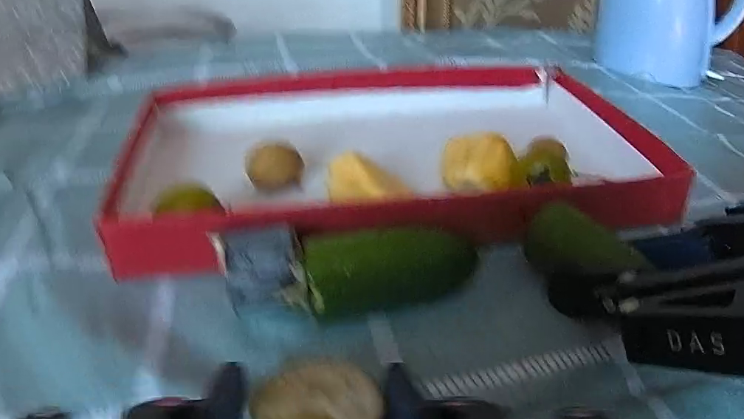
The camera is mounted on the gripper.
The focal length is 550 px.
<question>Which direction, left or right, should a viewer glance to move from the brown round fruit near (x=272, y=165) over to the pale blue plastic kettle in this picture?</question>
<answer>Right</answer>
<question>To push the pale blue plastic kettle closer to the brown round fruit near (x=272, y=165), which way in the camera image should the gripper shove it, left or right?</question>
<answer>Left</answer>
